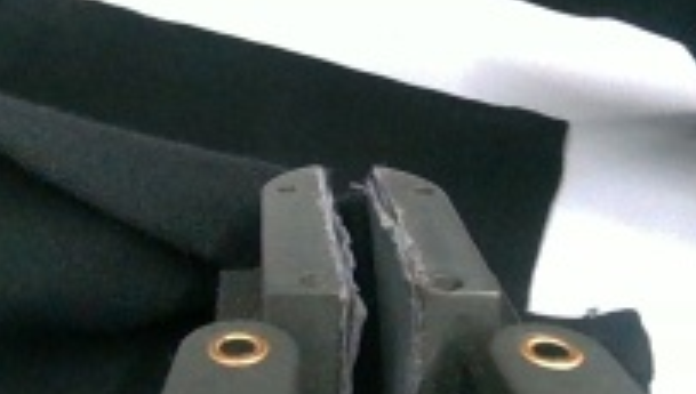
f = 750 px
the camera and the spot at [186, 114] more than 160 millimeters apart? Reply YES or NO.
YES

What is the distance between the camera and the spot at [502, 214]? No need to be exact.
About 230 millimeters from the camera.

Estimate the true distance between the spot at [186, 114] and the spot at [502, 214]. No need to be exact.
That's roughly 104 millimeters.

distance camera the spot at [615, 344]
No need to be exact.
Its depth is about 170 millimeters.

